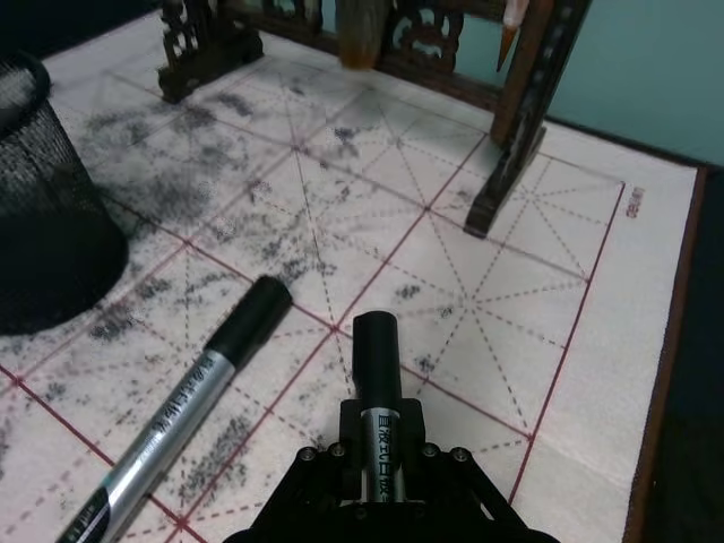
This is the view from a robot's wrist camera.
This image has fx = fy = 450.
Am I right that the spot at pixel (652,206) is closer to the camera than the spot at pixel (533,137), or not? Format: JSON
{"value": false}

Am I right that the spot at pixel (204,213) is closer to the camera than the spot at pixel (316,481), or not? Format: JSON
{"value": false}

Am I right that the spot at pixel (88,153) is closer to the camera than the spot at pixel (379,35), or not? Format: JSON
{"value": false}

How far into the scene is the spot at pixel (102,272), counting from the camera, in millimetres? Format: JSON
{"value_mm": 223}

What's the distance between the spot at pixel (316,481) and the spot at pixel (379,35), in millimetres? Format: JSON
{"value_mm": 229}

